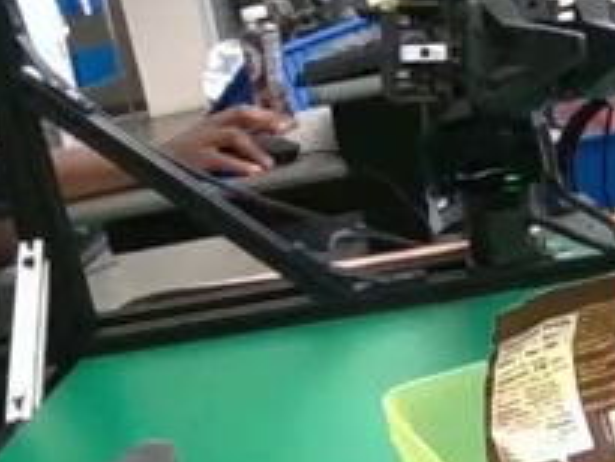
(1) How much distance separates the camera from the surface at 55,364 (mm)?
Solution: 831 mm
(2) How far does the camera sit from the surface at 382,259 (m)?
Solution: 0.883 m
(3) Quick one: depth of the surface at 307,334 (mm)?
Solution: 784 mm
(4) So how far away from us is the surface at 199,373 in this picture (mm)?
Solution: 748 mm
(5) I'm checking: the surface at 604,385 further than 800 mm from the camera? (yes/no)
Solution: No
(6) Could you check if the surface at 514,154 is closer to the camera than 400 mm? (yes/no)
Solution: No
